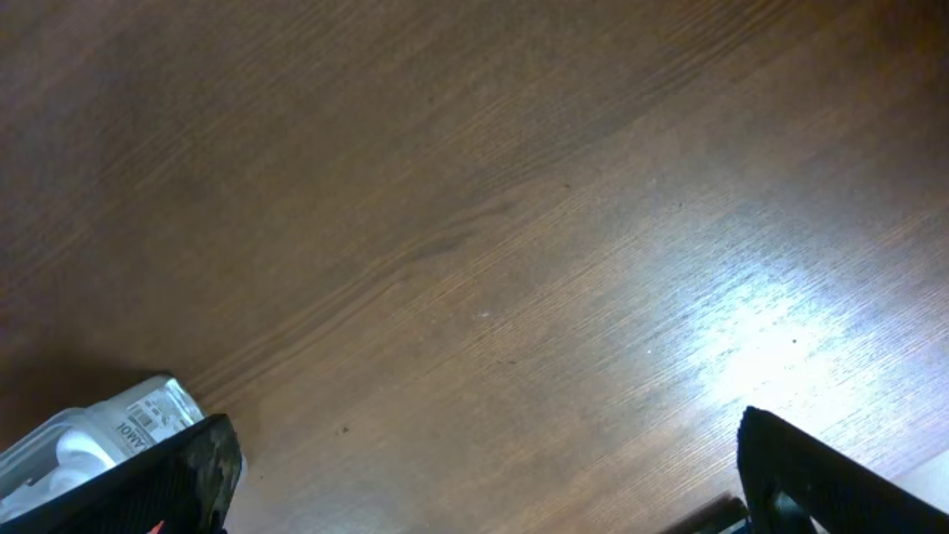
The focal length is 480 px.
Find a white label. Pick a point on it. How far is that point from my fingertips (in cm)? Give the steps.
Where the fingertips would meet: pixel (469, 442), depth ≈ 9.5 cm
White label: pixel (153, 410), depth ≈ 35.3 cm
Forward = object depth − fingertip depth = 35.3 − 9.5 = 25.8 cm
Right of the fingertips ≈ -23.5 cm
Down from the fingertips ≈ 7.3 cm
Total distance = √(forward² + right² + down²) = √(25.8² + (-23.5)² + 7.3²) = 35.7 cm
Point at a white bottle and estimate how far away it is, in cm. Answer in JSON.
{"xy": [91, 438], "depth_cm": 30.2}
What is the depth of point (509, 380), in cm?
39.5
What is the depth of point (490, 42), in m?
0.353
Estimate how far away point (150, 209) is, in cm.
37.7
